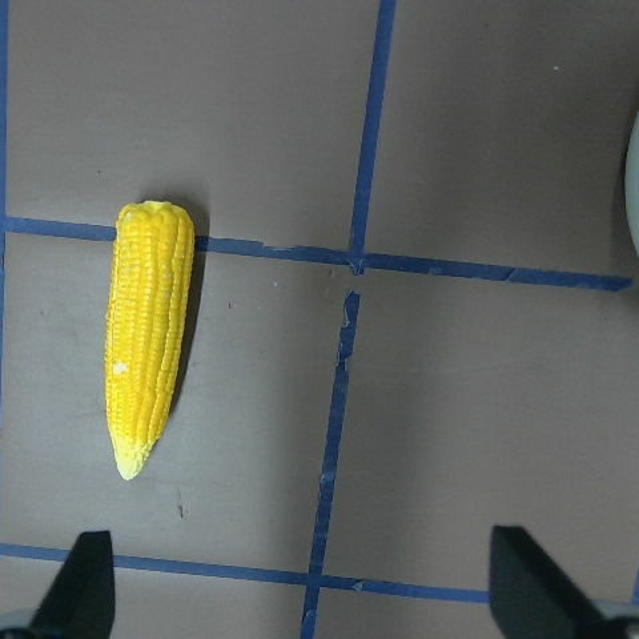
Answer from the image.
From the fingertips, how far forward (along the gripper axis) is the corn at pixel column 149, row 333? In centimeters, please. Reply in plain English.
Projected onto the approach axis, the distance from the fingertips to the corn at pixel column 149, row 333 comes to 23.5 centimeters.
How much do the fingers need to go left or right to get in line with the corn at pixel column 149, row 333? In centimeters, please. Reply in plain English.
Lining my fingers up with the corn at pixel column 149, row 333 takes a sideways move of 7.5 centimeters to the left.
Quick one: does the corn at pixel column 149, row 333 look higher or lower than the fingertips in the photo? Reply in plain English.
In the photo, the corn at pixel column 149, row 333 appears higher than the fingertips.
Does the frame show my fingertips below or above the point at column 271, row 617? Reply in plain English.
The fingertips appear above the point at column 271, row 617 in the frame.
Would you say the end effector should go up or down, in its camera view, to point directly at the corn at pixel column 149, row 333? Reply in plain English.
To line up on the corn at pixel column 149, row 333, the camera view shows the gripper should go up.
